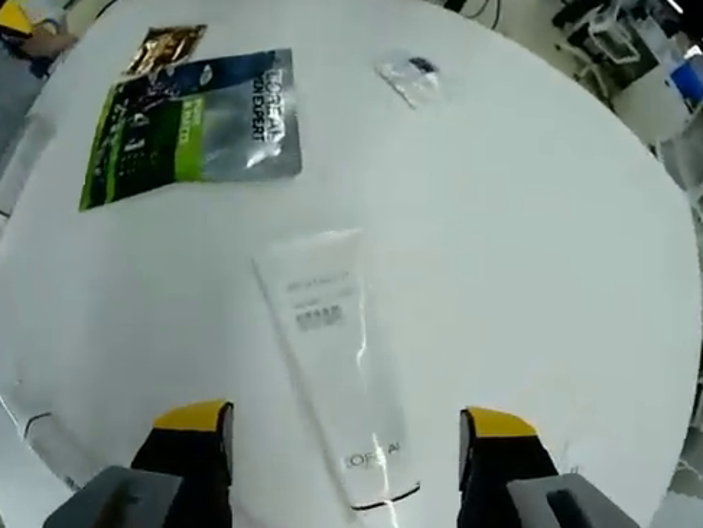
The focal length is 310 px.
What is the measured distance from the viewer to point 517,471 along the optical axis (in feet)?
0.202

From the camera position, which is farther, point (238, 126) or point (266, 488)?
point (238, 126)

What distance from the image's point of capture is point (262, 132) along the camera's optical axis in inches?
6.87

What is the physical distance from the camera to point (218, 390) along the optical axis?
0.481 ft

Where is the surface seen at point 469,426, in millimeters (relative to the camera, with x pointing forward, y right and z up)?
(90, 42, -56)

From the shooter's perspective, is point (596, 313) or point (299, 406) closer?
point (299, 406)

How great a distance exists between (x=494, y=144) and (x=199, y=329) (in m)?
0.249

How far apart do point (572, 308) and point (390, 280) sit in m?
0.170

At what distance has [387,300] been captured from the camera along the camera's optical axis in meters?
0.175

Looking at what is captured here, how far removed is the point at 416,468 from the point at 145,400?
0.172 m

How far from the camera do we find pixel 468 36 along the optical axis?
24.8 centimetres

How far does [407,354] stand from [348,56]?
224 mm

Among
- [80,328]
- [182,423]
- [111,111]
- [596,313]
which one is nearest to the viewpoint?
[182,423]

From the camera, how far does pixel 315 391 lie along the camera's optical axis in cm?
15.8

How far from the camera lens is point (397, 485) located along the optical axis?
0.512 feet

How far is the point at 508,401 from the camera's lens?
18.2cm

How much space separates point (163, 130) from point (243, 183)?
2.88 inches

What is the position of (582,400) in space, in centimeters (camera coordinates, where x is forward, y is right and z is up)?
(19.9, 21.3, -12.2)

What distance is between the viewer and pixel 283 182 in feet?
0.572

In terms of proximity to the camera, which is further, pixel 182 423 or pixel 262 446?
pixel 262 446

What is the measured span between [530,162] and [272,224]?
22.0cm

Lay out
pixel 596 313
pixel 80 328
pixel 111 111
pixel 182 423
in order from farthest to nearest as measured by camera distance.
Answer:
pixel 596 313 > pixel 111 111 > pixel 80 328 > pixel 182 423

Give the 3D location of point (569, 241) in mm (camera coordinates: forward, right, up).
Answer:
(220, 193, 20)
